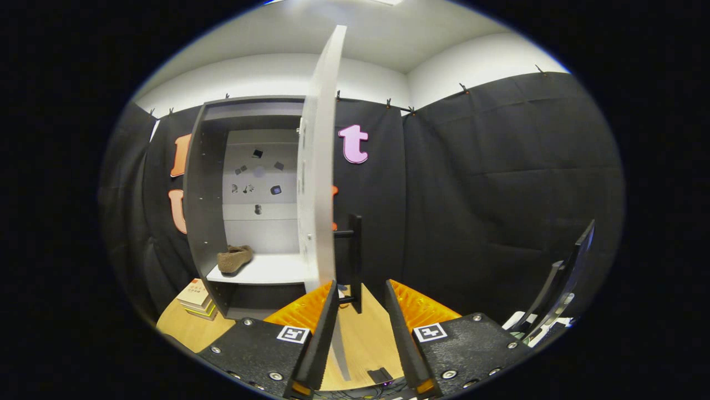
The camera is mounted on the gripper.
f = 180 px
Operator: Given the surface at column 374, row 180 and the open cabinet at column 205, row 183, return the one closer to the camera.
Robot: The open cabinet at column 205, row 183.
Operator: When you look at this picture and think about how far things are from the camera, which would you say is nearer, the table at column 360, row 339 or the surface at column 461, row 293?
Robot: The table at column 360, row 339.
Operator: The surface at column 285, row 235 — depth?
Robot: Approx. 69.2 cm.
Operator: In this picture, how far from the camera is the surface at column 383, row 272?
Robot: Approx. 99.7 cm.
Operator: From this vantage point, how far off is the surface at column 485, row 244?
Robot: Approx. 64.7 cm.
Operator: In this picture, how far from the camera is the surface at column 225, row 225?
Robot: Approx. 58.6 cm.
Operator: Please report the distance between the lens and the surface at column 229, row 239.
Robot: Approx. 59.5 cm.
